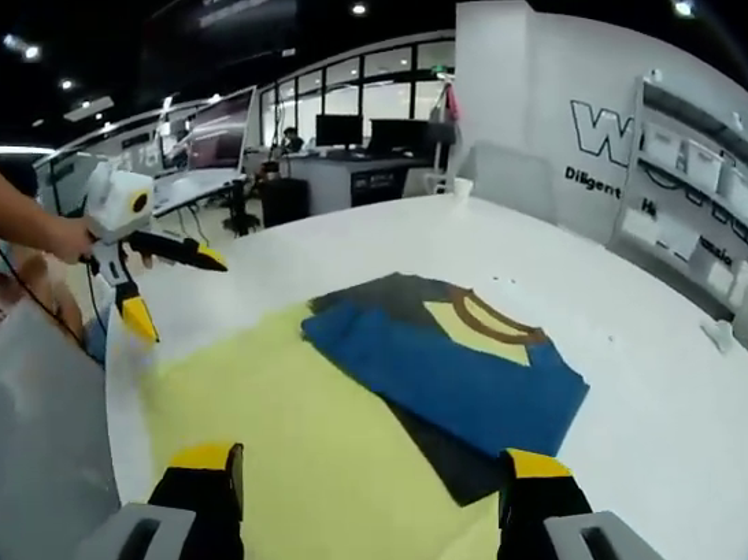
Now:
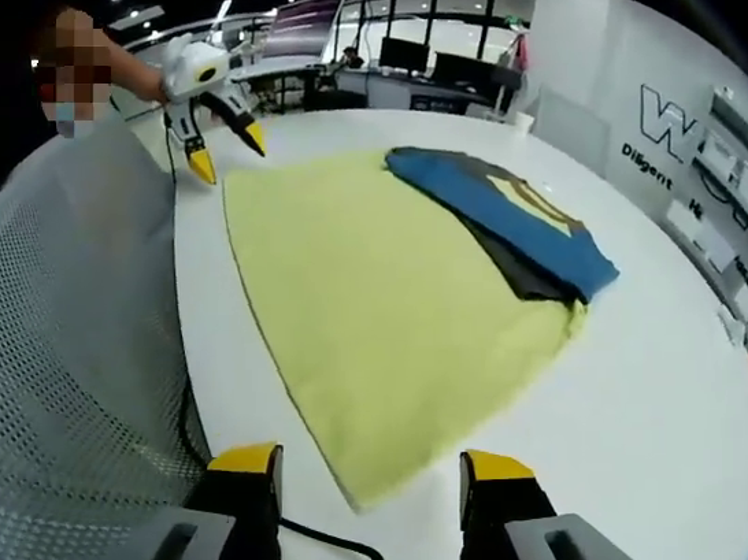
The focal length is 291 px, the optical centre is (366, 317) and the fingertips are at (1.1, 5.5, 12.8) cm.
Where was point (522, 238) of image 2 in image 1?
[465, 412]
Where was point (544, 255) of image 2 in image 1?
[492, 429]
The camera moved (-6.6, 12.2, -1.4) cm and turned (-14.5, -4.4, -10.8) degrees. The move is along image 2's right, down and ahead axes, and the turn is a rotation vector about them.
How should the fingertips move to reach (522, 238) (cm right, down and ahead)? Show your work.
Match in image 1: (465, 412)
Lens distortion: too large to triangulate
Depth by eye ~ 26.2 cm
Right of the camera ~ 16.2 cm
Down from the camera ~ -8.2 cm
Offset = (right, down, depth) - fingertips = (16.2, -8.2, 26.2) - (1.1, 5.5, 12.8) = (15.1, -13.7, 13.4) cm
Between the fingers? no
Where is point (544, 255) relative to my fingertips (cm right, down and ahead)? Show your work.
Match in image 1: (492, 429)
Lens distortion: too large to triangulate
Depth by eye ~ 24.6 cm
Right of the camera ~ 17.8 cm
Down from the camera ~ -6.2 cm
Offset = (right, down, depth) - fingertips = (17.8, -6.2, 24.6) - (1.1, 5.5, 12.8) = (16.7, -11.7, 11.8) cm
Between the fingers? no
